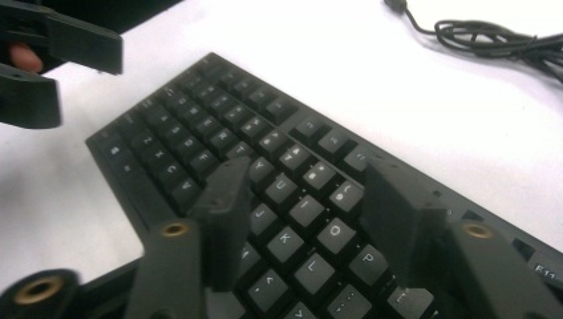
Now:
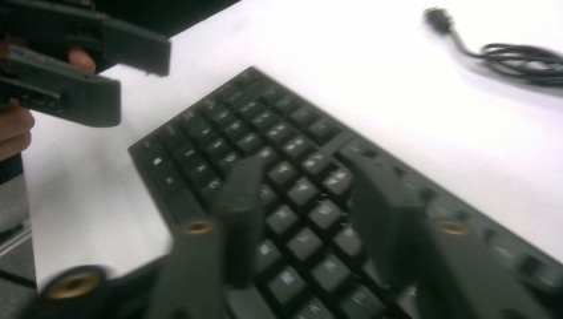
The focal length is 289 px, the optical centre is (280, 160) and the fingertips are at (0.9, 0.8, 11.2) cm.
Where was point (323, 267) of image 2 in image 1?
[306, 268]
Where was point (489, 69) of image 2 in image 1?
[441, 45]
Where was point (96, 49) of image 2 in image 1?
[41, 46]
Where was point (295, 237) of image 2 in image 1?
[275, 237]
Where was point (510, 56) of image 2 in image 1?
[460, 31]
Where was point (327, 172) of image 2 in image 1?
[307, 166]
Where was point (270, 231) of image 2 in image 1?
[249, 233]
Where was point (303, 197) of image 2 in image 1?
[281, 194]
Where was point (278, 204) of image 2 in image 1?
[256, 202]
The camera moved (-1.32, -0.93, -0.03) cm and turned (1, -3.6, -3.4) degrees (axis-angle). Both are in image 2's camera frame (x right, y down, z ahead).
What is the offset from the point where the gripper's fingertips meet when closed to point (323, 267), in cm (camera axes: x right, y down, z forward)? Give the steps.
In image 1: (306, 268)
Lens distortion: small
With the camera's turn undone = (306, 268) rotated by (-1, 3.6, 3.4) degrees = (318, 276)
Disparity in y = 276 − 267 = 9 px, too small to triangulate
Estimated depth ≈ 13.3 cm
Right of the camera = (x − centre x) × depth / focal length = (323 − 280) × 13.3 / 289 = 2.0 cm
Down from the camera = (y − centre y) × depth / focal length = (267 − 160) × 13.3 / 289 = 4.9 cm
Offset = (right, down, depth) − fingertips = (2.0, 4.9, 13.3) − (0.9, 0.8, 11.2) = (1.1, 4.1, 2.1) cm
Between the fingers? no
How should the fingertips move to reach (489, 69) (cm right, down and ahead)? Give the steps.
In image 1: (441, 45)
Lens distortion: small
With the camera's turn undone = (441, 45) rotated by (-1, 3.6, 3.4) degrees = (471, 57)
Disparity in x = 471 − 489 = -18 px
Pixels from centre = 471 − 280 = 191 px
Depth = (focal length × move right − pixels from centre × move ahead) / disparity = (289 × (-1.32) − 191 × (-0.03)) / (-18) = (-381.48 − (-5.73)) / (-18) = -375.75 / (-18) = 20.9 cm
Right of the camera ≈ 15.3 cm
Down from the camera ≈ -6.6 cm
Offset = (right, down, depth) − fingertips = (15.3, -6.6, 20.9) − (0.9, 0.8, 11.2) = (14.4, -7.4, 9.7) cm
Between the fingers? no
